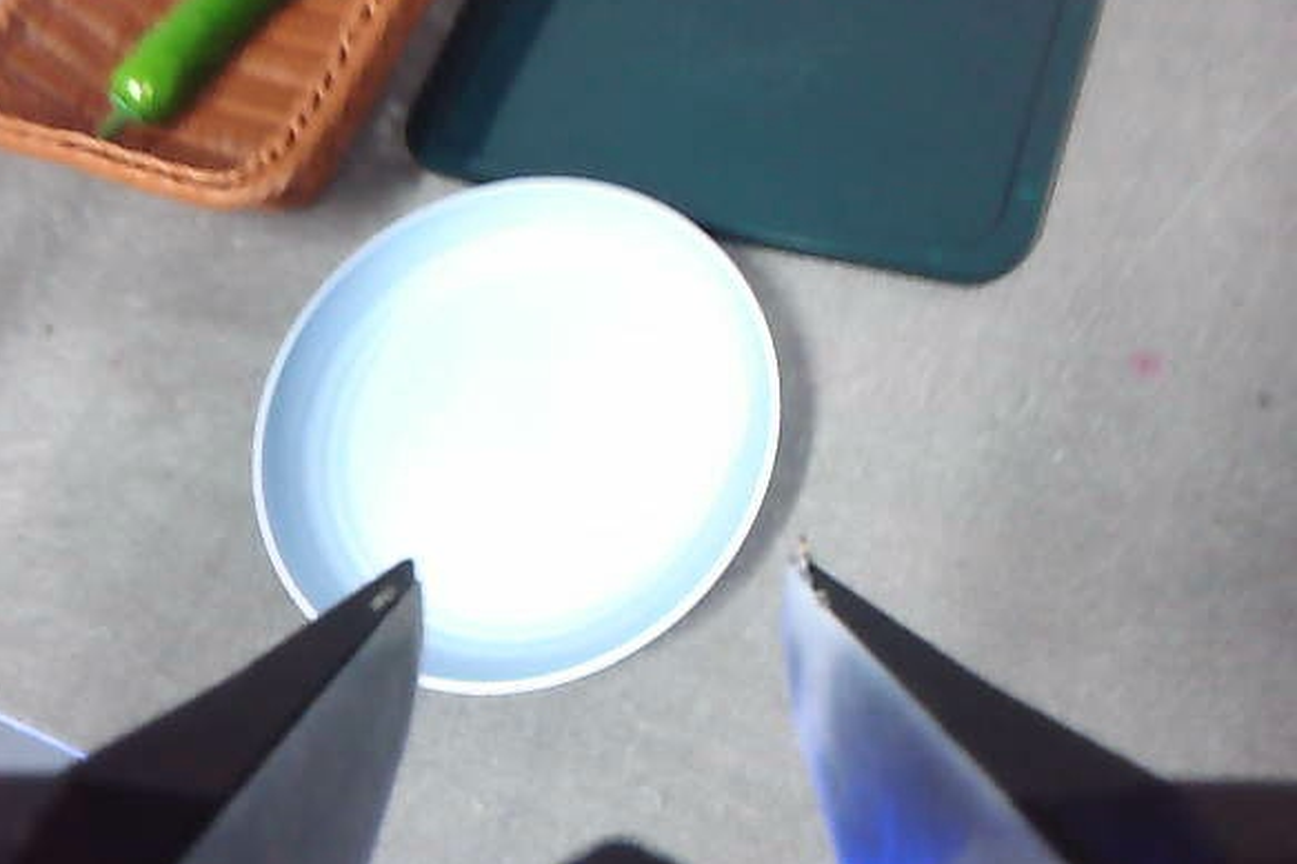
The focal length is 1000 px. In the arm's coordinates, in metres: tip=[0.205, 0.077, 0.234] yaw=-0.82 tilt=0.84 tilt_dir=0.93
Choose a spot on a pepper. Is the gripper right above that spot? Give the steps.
Pepper: at (183, 49)
Spot straight below the gripper: (734, 785)
Error right in the picture ≈ -0.228 m
Error up in the picture ≈ 0.306 m
Picture right, in the arm's axes = (cos(yaw), sin(yaw)) = (cos(-0.82), sin(-0.82)) = (0.682, -0.731)
Picture up, in the arm's axes = (-sin(yaw), cos(yaw)) = (0.731, 0.682)
Move = error right × picture right + error up × picture up = -0.228 × (0.682, -0.731) + 0.306 × (0.731, 0.682) = (0.068, 0.375) m
Target = tip + move = (0.205, 0.077) + (0.068, 0.375) = (0.273, 0.452) m
Distance to move = √(0.068² + 0.375²) = 0.381 m
Lined up (within 0.02 m)? 0.381 ≥ 0.02, so no
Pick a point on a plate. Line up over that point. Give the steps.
Plate: at (520, 400)
Spot straight below the gripper: (734, 785)
Error right in the picture ≈ -0.076 m
Error up in the picture ≈ 0.140 m
Picture right, in the arm's axes = (cos(yaw), sin(yaw)) = (cos(-0.82), sin(-0.82)) = (0.682, -0.731)
Picture up, in the arm's axes = (-sin(yaw), cos(yaw)) = (0.731, 0.682)
Move = error right × picture right + error up × picture up = -0.076 × (0.682, -0.731) + 0.140 × (0.731, 0.682) = (0.051, 0.151) m
Target = tip + move = (0.205, 0.077) + (0.051, 0.151) = (0.256, 0.228) m
Distance to move = √(0.051² + 0.151²) = 0.159 m
Lined up before moving (within 0.02 m)? 0.159 ≥ 0.02, so no
